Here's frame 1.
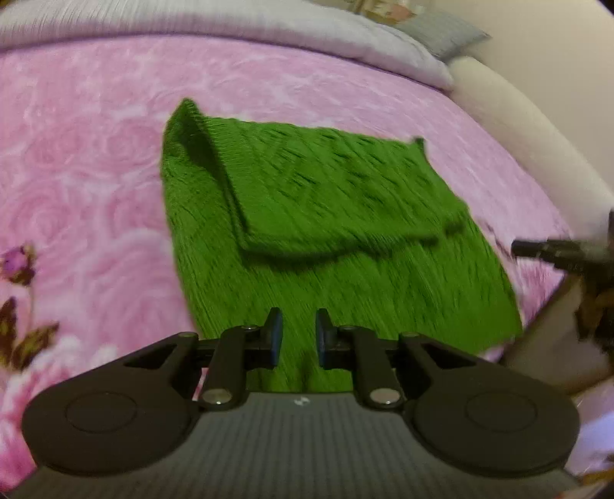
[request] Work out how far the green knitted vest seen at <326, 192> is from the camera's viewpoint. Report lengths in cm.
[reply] 28.5
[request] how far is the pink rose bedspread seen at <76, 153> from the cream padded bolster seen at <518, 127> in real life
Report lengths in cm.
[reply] 137.8
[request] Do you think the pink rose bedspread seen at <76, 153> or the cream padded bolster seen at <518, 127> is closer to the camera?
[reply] pink rose bedspread
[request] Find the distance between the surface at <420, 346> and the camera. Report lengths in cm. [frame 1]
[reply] 8.4
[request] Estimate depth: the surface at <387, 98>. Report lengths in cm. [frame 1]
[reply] 69.4
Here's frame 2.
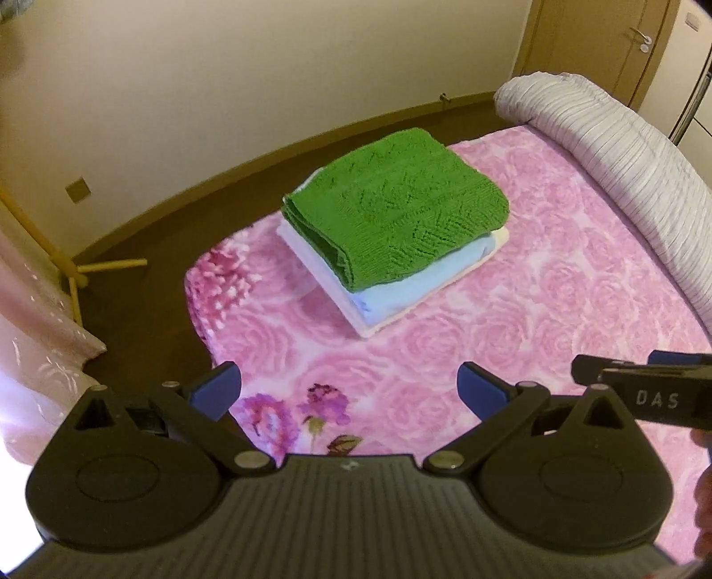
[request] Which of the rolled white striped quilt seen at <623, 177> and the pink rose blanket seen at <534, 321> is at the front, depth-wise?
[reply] pink rose blanket
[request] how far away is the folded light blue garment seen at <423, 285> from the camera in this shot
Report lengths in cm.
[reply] 41.6
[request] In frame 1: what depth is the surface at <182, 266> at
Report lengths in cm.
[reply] 19.1
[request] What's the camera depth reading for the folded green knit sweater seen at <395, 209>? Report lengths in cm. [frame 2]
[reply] 39.7
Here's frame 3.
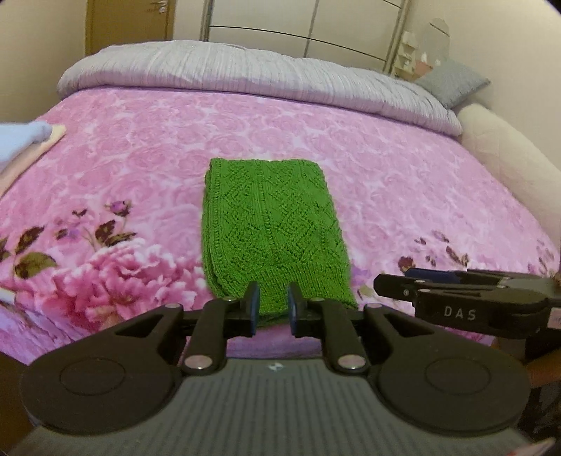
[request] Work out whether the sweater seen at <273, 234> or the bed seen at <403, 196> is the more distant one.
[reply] bed
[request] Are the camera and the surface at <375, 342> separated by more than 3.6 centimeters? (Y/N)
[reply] Y
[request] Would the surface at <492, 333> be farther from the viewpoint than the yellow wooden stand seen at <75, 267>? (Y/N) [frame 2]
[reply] N
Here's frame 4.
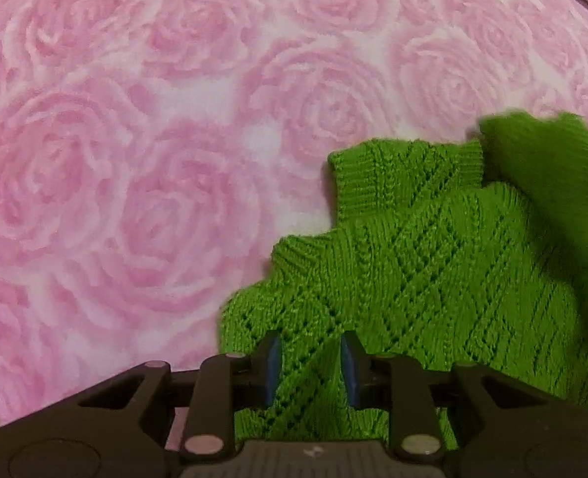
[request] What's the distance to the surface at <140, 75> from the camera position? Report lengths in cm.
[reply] 21.8
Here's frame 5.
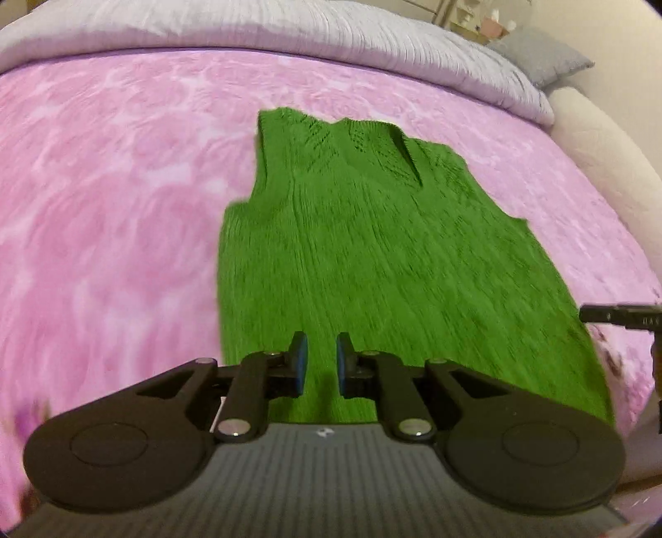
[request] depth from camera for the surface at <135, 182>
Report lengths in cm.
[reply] 26.0
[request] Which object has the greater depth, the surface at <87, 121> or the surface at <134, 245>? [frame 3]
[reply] surface at <87, 121>
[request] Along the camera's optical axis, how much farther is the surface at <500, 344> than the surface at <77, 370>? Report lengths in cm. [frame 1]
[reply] 14.0
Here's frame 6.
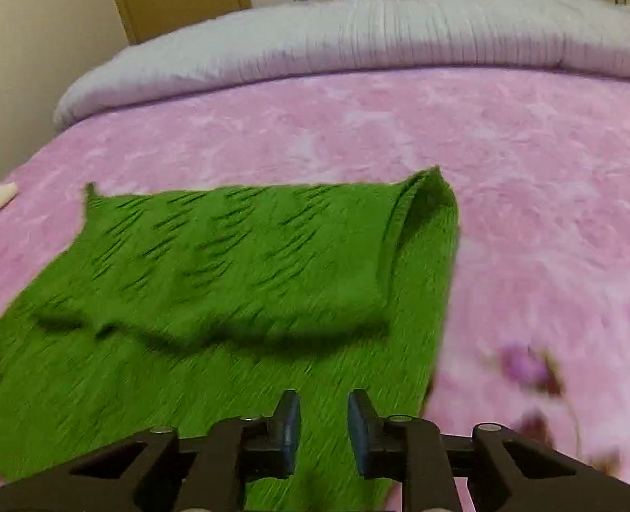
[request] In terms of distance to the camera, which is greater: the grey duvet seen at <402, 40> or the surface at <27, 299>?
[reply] grey duvet seen at <402, 40>
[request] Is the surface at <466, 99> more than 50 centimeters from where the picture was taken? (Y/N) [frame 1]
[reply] Y
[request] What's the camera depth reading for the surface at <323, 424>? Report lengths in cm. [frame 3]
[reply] 4.0
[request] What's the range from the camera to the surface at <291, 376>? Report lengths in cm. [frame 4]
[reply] 16.7
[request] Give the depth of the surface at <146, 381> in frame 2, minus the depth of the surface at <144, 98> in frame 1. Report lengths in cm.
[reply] 57.6
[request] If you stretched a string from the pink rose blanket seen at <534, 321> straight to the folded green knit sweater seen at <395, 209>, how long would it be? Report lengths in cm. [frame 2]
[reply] 31.0
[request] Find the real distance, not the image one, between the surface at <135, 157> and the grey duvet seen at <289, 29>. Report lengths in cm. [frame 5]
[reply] 50.9
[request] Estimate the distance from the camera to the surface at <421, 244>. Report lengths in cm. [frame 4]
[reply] 19.4
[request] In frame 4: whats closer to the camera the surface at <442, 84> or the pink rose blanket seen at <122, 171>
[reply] pink rose blanket seen at <122, 171>
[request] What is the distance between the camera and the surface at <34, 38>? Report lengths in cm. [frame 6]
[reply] 153.9
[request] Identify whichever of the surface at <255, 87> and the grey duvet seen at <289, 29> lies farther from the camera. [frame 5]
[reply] grey duvet seen at <289, 29>
